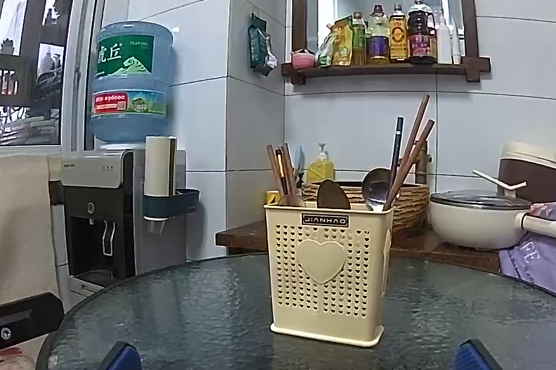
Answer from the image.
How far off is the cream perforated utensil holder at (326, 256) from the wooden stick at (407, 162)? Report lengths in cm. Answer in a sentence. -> The 3D distance between the wooden stick at (407, 162) and the cream perforated utensil holder at (326, 256) comes to 14.0 centimetres.
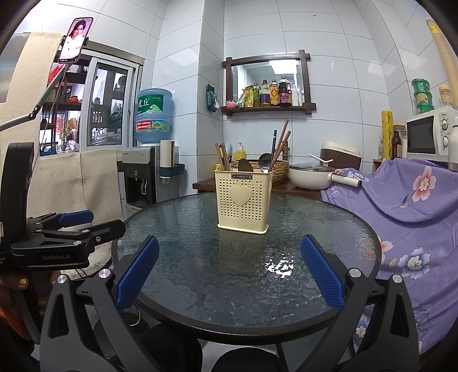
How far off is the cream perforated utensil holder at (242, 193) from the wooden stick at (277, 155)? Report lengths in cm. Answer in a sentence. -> The 3D distance between the wooden stick at (277, 155) and the cream perforated utensil holder at (242, 193) comes to 12.6 centimetres.
